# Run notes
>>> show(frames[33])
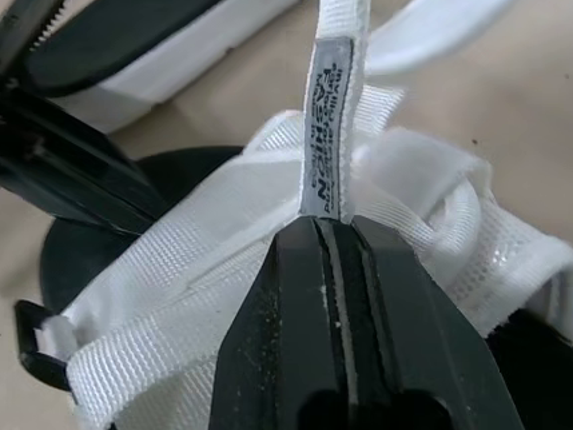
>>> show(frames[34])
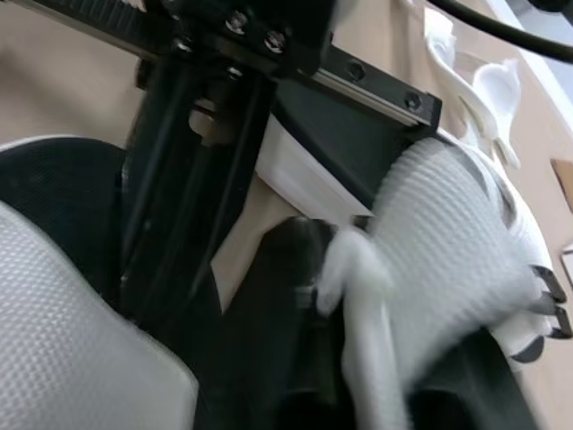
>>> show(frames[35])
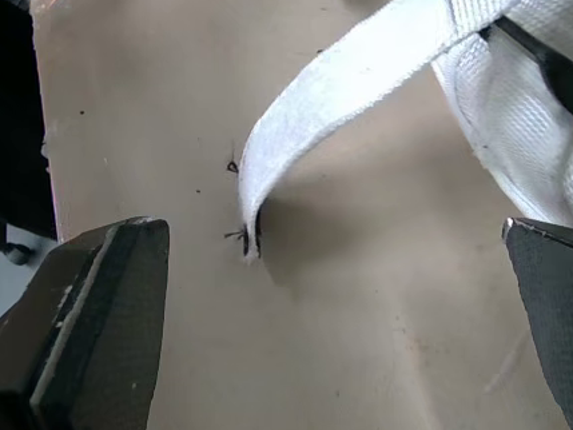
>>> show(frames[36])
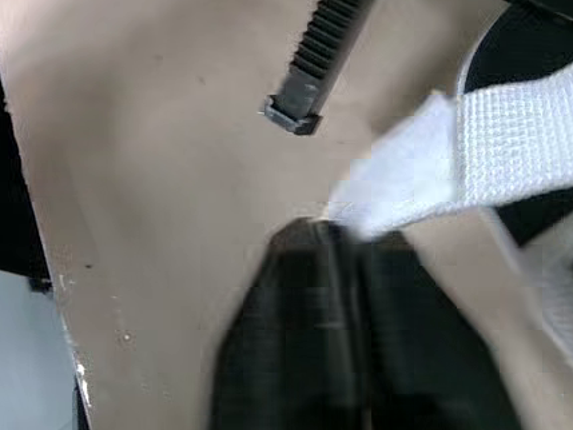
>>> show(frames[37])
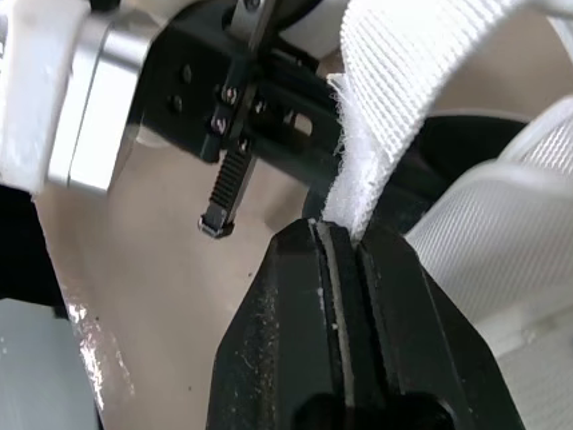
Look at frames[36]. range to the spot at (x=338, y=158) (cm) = 15.3
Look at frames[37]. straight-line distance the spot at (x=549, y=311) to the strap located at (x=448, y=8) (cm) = 7.4
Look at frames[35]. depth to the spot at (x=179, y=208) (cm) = 17.2
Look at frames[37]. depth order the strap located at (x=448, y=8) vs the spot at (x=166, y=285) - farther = spot at (x=166, y=285)
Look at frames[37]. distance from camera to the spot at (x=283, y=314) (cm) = 6.5
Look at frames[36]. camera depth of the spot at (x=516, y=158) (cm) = 8.0
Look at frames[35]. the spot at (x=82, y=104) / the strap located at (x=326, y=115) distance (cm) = 14.0
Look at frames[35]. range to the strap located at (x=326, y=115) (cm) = 10.9
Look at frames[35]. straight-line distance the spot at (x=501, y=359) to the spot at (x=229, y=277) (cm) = 7.5
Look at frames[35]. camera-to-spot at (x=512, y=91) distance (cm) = 10.2
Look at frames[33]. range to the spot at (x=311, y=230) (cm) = 8.4
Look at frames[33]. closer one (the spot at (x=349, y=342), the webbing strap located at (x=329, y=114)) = spot at (x=349, y=342)
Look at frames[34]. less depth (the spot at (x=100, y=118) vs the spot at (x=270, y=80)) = spot at (x=270, y=80)
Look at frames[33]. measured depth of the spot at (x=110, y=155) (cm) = 17.4
